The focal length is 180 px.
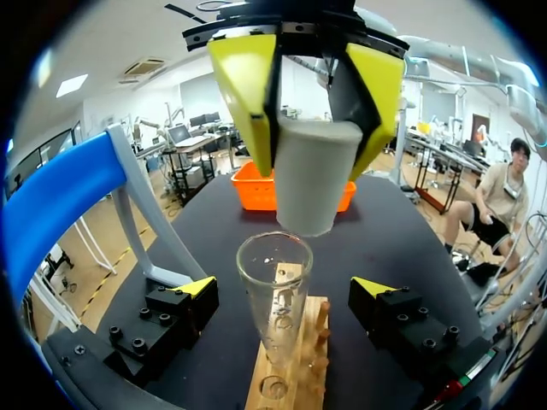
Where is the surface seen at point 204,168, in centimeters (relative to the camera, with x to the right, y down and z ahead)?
(-114.7, -66.2, 245.8)

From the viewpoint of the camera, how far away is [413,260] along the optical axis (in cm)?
28.0

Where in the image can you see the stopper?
(307,183)

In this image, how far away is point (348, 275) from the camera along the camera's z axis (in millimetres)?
277

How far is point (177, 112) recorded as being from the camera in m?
2.465

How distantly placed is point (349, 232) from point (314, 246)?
88mm

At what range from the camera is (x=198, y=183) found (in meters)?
2.370

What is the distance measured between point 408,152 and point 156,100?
757.1 cm

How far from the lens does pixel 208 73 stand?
13.141 ft

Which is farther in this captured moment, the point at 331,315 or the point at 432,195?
the point at 432,195

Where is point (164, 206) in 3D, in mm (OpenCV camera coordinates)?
(-1610, -98, 2108)

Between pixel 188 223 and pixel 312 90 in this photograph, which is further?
pixel 312 90

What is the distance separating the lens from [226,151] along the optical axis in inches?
168.38

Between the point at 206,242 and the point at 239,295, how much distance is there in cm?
15.9

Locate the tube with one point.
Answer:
(275, 299)

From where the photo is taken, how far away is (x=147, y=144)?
12.280 ft

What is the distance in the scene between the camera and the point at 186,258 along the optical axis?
21.6cm

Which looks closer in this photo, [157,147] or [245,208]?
[245,208]

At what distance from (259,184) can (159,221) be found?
0.825ft
